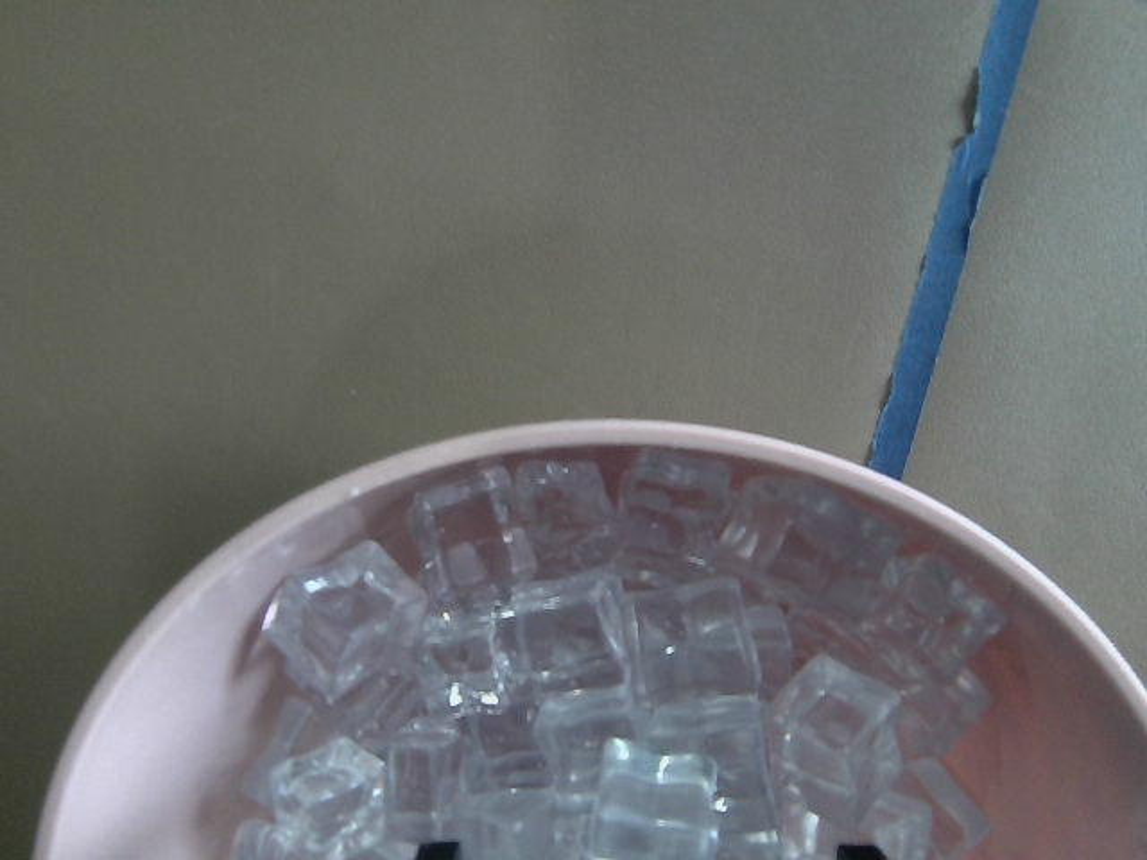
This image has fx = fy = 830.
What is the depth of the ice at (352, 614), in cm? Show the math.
True size ≈ 3.0 cm
Edges: (284, 654), (412, 581)
Size in the image = sqrt((412 - 284)^2 + (654 - 581)^2) = 147 px
Depth = focal length * true size / size in the image = 830 * 3.0 / 147 = 16.9 cm
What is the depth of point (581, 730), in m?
0.174
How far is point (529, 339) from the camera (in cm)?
22.2
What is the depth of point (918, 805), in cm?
17.6
